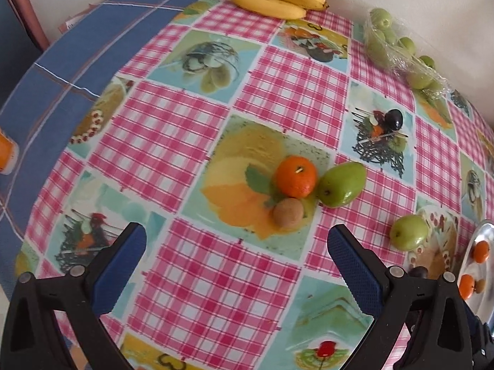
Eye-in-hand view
### To move the green mango away from the middle of the image, do I slide it right or left?
right

### If the small brown fruit at (287, 211) and the dark plum swapped places, would the small brown fruit at (287, 211) end up farther left in the picture?
no

### If this photo were rotated 90 degrees clockwise, would the dark plum end up below or above the small brown fruit at (287, 211)?
below

### Tearing strips off a print of this image starting at its bottom, which of the dark plum or the small brown fruit at (287, 211) is torn away first?
the small brown fruit

### Turning the photo upside down by flipping it top to bottom, on which side would the green mango appear, right or left?
right

